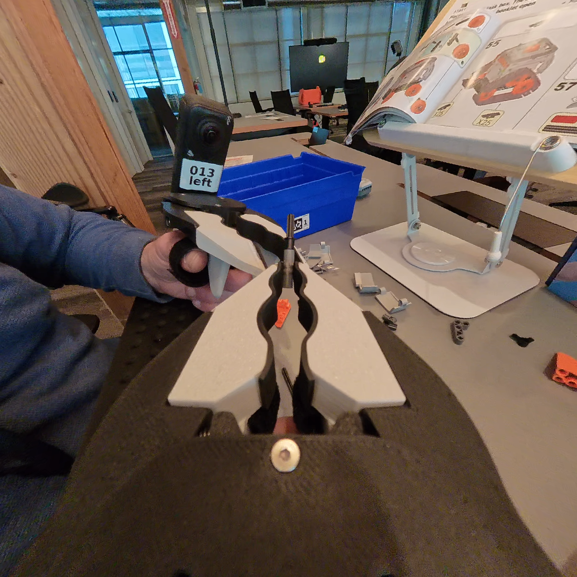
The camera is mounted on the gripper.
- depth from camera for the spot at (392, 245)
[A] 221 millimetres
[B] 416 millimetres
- [B]
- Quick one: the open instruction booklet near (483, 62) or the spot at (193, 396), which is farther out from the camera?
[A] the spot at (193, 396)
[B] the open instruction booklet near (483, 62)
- [B]
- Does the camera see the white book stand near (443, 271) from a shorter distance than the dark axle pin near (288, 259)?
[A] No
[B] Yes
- [A]
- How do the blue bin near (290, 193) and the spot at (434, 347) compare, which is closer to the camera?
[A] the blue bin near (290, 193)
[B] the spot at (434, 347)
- [B]
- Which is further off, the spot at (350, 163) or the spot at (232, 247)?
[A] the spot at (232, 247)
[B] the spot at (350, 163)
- [B]
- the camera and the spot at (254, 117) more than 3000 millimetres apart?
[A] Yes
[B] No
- [B]
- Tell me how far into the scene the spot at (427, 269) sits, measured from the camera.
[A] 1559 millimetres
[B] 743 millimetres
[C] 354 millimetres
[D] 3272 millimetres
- [C]
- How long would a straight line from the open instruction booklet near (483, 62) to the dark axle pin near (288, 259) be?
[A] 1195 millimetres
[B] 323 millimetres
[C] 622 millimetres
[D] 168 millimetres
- [B]
